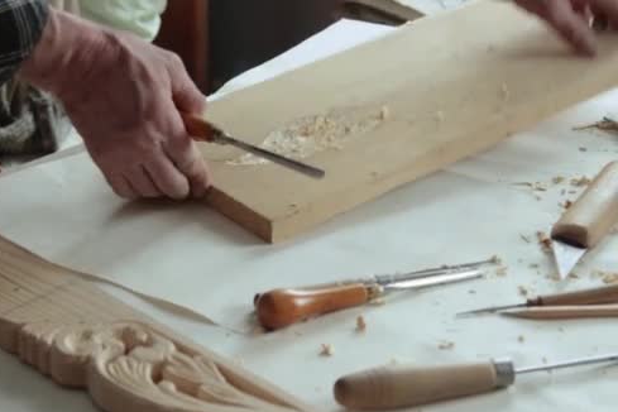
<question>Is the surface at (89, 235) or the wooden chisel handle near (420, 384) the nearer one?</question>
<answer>the wooden chisel handle near (420, 384)</answer>
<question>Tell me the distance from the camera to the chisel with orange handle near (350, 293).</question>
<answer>about 1.30 metres</answer>
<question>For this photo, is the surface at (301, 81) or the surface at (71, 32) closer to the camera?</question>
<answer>the surface at (71, 32)</answer>
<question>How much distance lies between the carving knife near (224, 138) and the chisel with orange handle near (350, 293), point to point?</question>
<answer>about 0.20 metres</answer>
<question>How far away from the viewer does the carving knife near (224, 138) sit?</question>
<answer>about 1.42 metres</answer>
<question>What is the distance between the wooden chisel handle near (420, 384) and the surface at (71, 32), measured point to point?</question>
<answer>about 0.44 metres</answer>
